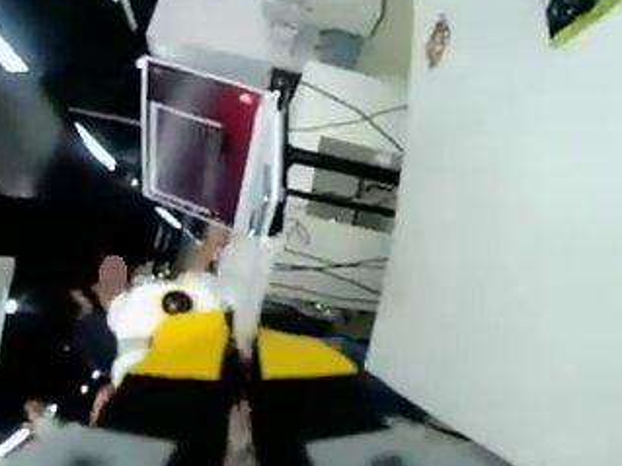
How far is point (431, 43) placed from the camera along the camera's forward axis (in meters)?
0.508

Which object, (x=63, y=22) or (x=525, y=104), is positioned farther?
(x=63, y=22)

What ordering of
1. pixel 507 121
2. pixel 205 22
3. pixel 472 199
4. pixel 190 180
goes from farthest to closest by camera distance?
1. pixel 205 22
2. pixel 190 180
3. pixel 472 199
4. pixel 507 121

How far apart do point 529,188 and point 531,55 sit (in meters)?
0.112

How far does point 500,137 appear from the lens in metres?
0.331

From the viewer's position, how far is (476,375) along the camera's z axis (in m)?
0.296

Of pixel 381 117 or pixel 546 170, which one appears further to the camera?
pixel 381 117

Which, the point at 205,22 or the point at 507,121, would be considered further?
the point at 205,22

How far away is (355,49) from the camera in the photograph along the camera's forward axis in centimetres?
404.0

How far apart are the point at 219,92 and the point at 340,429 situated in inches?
25.62

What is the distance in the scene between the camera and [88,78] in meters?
3.467

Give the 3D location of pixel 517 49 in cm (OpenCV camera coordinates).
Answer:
(19.3, -14.9, 30.6)

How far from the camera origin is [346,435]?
73 millimetres

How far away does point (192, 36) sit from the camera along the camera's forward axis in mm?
4071

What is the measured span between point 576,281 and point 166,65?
0.661 meters

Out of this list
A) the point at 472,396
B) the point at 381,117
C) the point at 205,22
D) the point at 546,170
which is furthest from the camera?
the point at 205,22

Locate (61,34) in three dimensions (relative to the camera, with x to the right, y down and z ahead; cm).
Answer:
(-215.5, -168.7, 275.5)

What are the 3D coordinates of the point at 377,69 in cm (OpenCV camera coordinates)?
(63.0, -142.4, 340.7)

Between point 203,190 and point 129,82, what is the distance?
429.3 cm

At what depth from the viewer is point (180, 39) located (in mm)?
4069

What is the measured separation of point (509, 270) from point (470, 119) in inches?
6.74

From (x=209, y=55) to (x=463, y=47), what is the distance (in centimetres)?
443.3

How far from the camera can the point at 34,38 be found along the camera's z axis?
7.986ft
